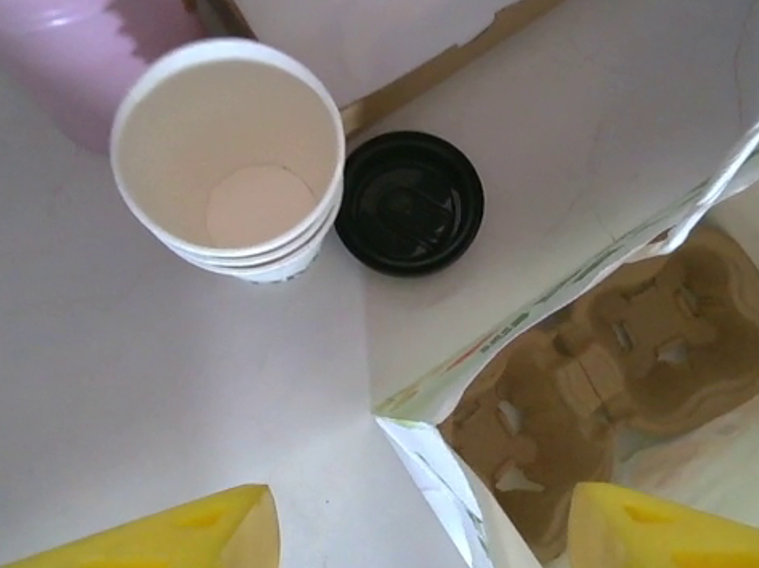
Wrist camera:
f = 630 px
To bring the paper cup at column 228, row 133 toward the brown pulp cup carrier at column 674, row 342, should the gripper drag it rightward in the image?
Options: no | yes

yes

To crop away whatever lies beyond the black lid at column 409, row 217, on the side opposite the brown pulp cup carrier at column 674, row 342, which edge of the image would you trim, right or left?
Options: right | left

left

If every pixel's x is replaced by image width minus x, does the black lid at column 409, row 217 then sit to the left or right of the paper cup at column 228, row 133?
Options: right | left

left

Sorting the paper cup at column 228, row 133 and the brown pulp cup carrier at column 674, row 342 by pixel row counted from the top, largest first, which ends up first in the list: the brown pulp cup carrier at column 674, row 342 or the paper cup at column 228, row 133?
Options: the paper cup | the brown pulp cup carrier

the brown pulp cup carrier

